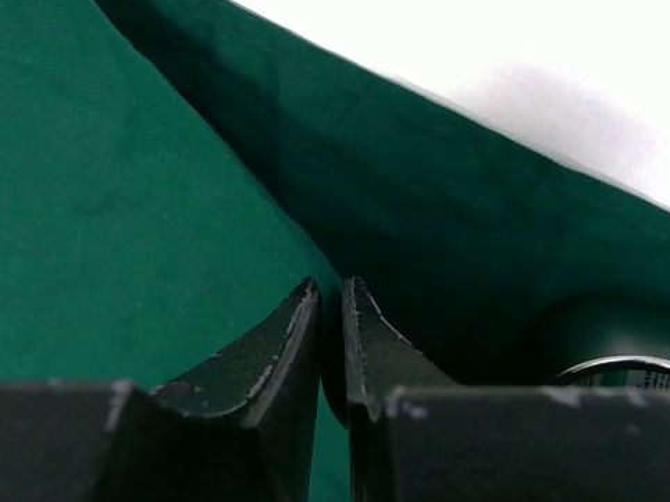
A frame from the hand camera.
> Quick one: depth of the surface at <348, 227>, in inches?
Roughly 7.9 inches
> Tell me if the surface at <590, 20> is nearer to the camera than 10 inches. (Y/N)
Y
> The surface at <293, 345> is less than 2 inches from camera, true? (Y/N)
N
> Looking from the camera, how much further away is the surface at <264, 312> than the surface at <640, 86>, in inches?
Roughly 2.4 inches
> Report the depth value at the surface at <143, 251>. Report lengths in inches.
Roughly 8.8 inches
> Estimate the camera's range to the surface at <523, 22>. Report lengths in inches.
Roughly 6.3 inches
